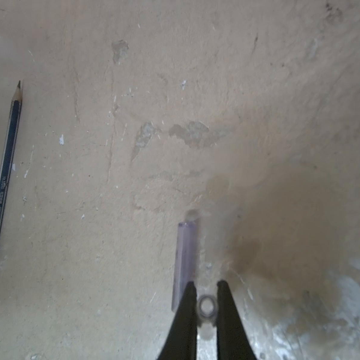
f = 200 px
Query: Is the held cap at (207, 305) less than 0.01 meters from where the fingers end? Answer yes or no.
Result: No
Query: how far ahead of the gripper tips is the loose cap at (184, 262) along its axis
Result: ~0.026 meters
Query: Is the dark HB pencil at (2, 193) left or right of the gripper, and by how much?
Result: 0.200 meters to the left
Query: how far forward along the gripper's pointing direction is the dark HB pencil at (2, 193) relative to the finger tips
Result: ~0.108 meters
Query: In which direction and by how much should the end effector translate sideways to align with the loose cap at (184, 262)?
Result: 0.012 meters to the left
